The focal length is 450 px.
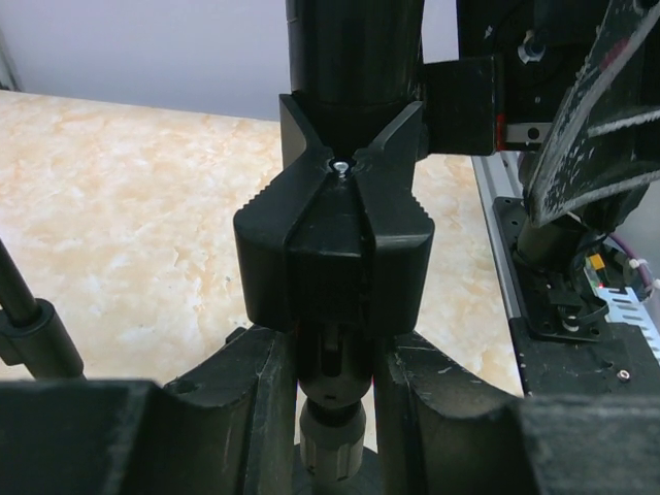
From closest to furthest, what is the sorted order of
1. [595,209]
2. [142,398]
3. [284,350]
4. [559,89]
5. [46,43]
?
1. [142,398]
2. [284,350]
3. [559,89]
4. [595,209]
5. [46,43]

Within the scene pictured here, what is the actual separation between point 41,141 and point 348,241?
60.8cm

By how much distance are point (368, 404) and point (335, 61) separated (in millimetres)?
260

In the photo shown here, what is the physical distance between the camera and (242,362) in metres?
0.09

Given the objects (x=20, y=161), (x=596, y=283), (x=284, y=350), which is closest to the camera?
(x=284, y=350)

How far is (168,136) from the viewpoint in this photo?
58.5cm

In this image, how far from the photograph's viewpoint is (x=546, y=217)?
141 mm

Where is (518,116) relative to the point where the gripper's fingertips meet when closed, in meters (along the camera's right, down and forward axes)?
(0.095, -0.087, 0.077)

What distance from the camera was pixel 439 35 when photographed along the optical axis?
60.5cm

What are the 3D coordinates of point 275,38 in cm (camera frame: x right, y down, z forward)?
(-7.7, -29.8, 63.3)

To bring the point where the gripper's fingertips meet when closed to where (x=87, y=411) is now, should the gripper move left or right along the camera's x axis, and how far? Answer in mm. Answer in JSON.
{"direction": "left", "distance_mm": 19}

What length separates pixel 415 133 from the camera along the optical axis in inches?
5.06

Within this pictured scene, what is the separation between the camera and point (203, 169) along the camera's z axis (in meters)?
0.53

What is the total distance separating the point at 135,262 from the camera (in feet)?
1.35

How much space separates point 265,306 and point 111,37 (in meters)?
0.72

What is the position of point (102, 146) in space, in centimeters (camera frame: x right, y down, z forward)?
(-28.5, -12.6, 55.7)

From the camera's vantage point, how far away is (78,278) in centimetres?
39.1

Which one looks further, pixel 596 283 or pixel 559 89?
pixel 596 283

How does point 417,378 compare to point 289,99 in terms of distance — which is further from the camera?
point 289,99

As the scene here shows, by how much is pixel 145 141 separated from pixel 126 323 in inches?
11.78

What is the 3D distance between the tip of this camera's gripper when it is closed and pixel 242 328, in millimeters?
211

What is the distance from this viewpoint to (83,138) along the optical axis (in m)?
0.57

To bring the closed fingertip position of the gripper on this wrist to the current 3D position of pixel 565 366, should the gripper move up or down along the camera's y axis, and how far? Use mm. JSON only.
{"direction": "down", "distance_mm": 76}

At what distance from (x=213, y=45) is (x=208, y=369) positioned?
665 millimetres

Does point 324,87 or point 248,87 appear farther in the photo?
point 248,87

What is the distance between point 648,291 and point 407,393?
45.3cm

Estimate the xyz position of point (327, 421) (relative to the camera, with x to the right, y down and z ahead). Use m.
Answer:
(-0.001, 0.050, 0.129)
